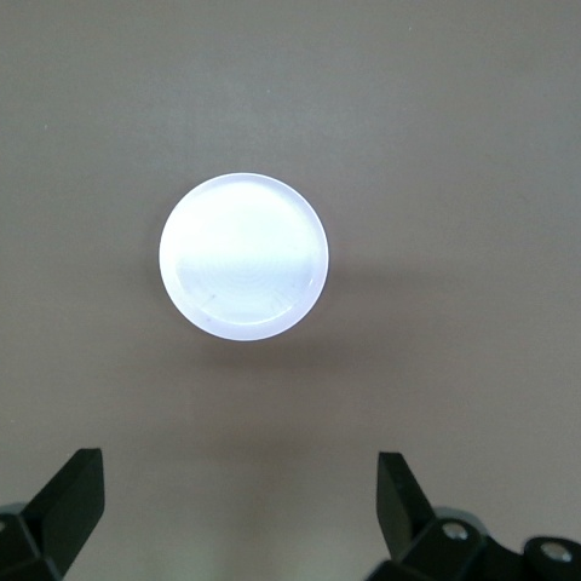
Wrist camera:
width of the white plate located at [243, 256]?
Answer: 7.2 in.
